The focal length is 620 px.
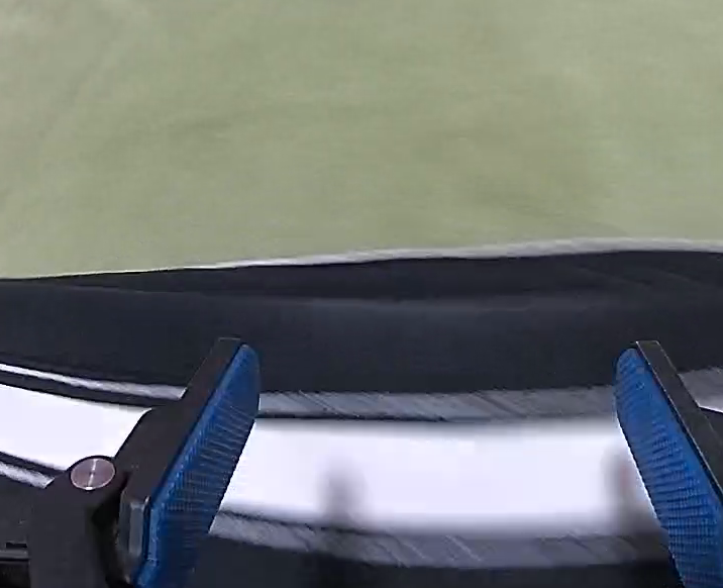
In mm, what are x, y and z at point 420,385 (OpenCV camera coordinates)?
(17, 27, 184)

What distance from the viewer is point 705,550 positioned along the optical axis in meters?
0.071

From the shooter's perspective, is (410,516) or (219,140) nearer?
(410,516)

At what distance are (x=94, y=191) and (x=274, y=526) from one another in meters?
0.217

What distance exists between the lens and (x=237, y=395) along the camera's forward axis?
11.1cm

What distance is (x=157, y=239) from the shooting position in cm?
28.1

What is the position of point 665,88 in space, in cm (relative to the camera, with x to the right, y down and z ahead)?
(14.8, -9.7, 26.5)

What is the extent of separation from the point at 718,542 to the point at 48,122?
0.419 meters

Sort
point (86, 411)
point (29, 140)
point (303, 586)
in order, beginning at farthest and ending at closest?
point (29, 140) → point (86, 411) → point (303, 586)

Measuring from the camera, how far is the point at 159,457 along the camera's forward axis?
88 mm

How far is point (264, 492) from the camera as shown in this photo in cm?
18.5

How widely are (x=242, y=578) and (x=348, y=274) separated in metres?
0.110

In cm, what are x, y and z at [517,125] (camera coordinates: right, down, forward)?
(7.2, -7.7, 27.3)

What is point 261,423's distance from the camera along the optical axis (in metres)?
0.196

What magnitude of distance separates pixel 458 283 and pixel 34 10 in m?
0.528

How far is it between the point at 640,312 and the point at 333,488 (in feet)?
0.340

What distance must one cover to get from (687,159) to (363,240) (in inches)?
5.73

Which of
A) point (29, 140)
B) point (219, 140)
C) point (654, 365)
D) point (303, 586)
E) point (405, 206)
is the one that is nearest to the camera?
point (654, 365)

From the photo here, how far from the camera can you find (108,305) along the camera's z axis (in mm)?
234

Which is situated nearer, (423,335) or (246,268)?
(423,335)

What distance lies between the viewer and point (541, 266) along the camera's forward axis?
0.665ft

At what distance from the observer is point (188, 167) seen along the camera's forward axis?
0.305 m

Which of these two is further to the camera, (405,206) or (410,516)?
(405,206)
